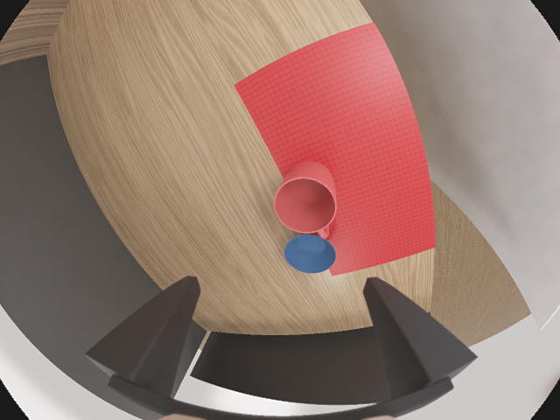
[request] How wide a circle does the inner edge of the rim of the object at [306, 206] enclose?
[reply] 7.6 centimetres.
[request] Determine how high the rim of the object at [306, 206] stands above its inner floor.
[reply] 7.8 centimetres.
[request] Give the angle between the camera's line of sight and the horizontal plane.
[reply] 57°.
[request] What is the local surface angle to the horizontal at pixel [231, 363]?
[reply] 90°.
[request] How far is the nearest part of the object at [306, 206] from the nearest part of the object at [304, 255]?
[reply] 1.5 centimetres.
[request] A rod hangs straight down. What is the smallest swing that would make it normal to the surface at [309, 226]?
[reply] 90°.
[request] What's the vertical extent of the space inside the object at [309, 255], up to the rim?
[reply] 2.8 centimetres.
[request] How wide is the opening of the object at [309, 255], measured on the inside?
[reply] 9.1 centimetres.
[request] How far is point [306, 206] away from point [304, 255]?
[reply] 11.0 centimetres.
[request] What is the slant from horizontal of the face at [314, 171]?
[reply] 88°.
